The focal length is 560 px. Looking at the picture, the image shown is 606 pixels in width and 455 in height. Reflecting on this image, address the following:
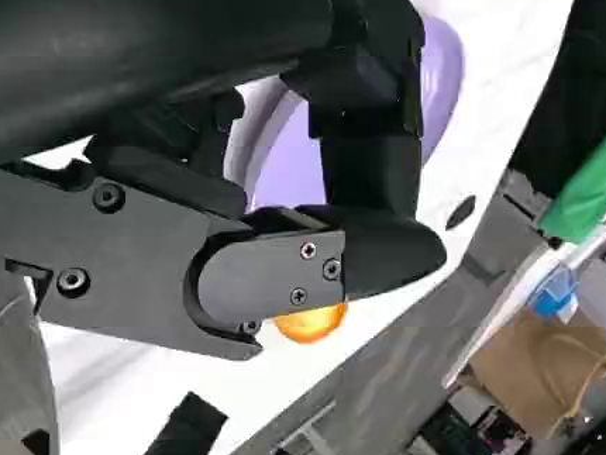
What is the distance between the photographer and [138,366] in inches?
15.79

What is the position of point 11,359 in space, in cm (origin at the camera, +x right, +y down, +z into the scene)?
(-63.8, 29.1, 127.7)

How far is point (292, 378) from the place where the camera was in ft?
2.20

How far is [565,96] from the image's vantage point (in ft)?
2.52

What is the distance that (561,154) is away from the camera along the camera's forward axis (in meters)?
0.82

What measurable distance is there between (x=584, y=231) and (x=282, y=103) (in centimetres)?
74.7

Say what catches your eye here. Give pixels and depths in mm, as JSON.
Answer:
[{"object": "blue container", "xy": [553, 295], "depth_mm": 1184}, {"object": "brown paper bag", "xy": [546, 369], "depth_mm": 1201}]

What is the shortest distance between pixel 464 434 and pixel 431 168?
198.72 inches

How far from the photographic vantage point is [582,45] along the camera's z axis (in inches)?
28.03

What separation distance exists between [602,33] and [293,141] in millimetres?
559

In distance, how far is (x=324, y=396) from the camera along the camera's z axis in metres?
2.95

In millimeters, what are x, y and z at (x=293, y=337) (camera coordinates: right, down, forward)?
(-7, 96, 494)

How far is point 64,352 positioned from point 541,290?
1111 millimetres

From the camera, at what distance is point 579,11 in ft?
2.26

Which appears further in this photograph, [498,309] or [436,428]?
[436,428]

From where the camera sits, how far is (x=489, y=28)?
431mm

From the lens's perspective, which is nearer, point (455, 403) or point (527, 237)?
point (527, 237)

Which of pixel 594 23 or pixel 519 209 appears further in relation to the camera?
pixel 519 209
